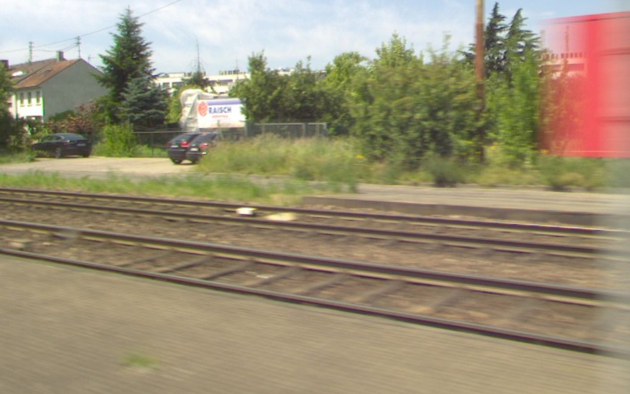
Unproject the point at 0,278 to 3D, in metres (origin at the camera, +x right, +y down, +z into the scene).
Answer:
(-2.94, 0.72, 6.67)

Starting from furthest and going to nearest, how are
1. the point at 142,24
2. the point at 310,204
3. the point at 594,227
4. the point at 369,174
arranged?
the point at 142,24 → the point at 369,174 → the point at 310,204 → the point at 594,227

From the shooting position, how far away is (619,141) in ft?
6.08

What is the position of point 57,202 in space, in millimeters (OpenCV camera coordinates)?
(-6041, 78, 16404)

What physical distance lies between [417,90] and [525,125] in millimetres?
3731

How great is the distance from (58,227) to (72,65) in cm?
7287

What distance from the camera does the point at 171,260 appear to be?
884 centimetres

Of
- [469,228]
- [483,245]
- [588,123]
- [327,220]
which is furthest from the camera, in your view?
[327,220]

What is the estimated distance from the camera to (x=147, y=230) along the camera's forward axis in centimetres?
1095

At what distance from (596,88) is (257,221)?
30.6ft

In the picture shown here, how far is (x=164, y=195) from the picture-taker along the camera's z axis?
639 inches

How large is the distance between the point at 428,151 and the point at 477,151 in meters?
1.59

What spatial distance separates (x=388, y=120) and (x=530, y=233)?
12479 millimetres

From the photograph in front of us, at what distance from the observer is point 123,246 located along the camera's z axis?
990cm

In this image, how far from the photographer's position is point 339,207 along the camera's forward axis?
12.6 metres

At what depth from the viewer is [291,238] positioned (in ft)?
33.0

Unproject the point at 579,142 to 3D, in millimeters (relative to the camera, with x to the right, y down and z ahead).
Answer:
(816, -159, 1912)

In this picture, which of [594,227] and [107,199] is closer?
[594,227]

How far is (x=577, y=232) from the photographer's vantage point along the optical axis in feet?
30.0

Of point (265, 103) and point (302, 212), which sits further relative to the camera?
point (265, 103)

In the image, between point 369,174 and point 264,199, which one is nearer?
point 264,199

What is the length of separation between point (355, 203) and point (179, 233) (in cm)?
335

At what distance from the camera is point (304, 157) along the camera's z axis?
2435cm
